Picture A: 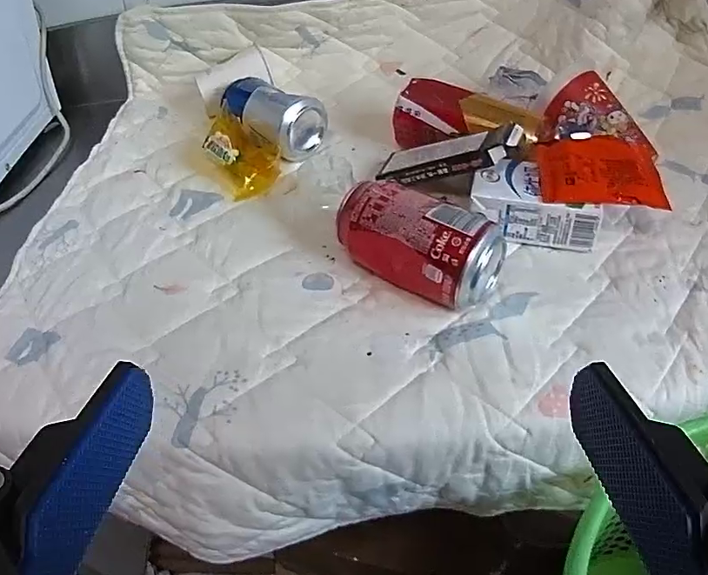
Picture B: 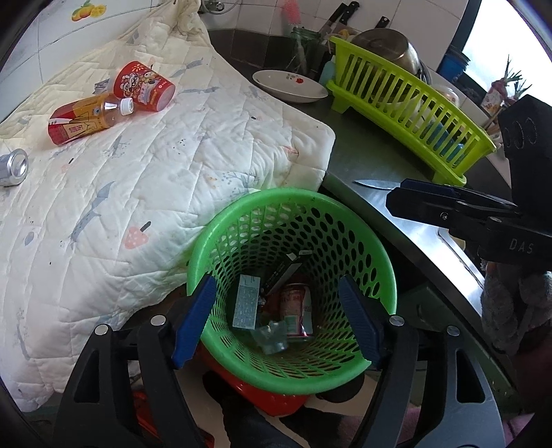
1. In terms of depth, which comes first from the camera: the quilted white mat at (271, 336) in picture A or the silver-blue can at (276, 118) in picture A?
quilted white mat
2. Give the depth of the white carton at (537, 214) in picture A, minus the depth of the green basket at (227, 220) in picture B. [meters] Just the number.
0.134
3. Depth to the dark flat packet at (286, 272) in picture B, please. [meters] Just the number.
0.384
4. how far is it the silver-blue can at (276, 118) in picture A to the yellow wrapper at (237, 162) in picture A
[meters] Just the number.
0.057
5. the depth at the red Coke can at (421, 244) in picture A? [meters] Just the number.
0.345
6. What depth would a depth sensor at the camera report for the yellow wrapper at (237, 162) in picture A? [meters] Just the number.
0.463
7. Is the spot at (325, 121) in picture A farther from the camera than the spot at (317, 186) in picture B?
Yes
